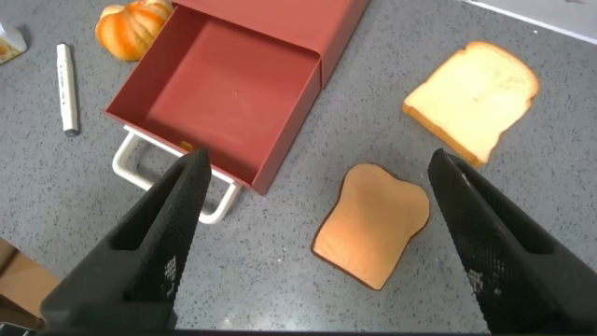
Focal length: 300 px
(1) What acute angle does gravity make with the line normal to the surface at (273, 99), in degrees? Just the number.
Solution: 6
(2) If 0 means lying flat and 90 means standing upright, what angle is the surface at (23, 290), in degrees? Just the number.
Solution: 16
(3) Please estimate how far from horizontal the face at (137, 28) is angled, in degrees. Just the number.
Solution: 39
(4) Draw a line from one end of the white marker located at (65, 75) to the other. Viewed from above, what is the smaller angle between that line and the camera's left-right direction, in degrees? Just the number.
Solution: 72
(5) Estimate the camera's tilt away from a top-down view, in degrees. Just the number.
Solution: 18
